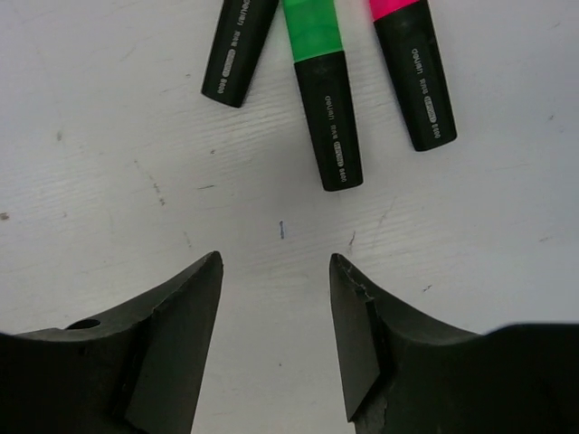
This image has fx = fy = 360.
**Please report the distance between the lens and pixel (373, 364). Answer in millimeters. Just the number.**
77

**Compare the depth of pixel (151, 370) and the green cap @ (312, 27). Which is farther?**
green cap @ (312, 27)

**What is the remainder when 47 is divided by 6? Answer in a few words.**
The remainder is 5.

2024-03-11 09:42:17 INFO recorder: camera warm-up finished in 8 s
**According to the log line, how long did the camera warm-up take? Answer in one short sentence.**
The camera warm-up took 8 s.

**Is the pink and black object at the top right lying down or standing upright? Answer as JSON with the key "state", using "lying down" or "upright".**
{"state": "lying down"}

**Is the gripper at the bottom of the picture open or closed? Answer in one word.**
Open

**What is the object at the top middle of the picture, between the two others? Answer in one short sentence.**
It is a green and black highlighter marker.

